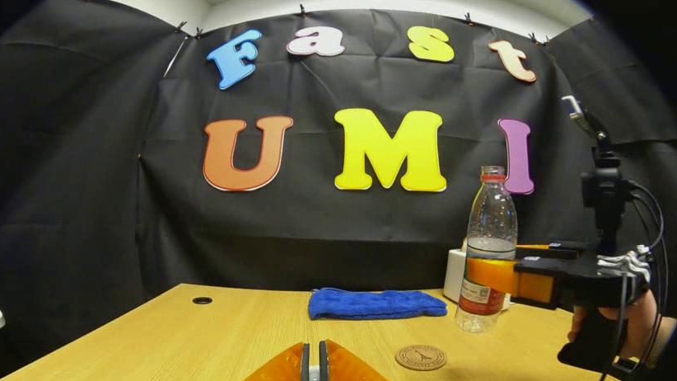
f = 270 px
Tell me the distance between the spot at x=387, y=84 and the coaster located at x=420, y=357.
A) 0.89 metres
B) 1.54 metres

A)

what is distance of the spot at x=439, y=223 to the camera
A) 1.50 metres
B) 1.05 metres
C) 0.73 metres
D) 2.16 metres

C)

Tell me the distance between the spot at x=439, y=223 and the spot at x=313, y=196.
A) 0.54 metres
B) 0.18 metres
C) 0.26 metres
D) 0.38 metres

D)

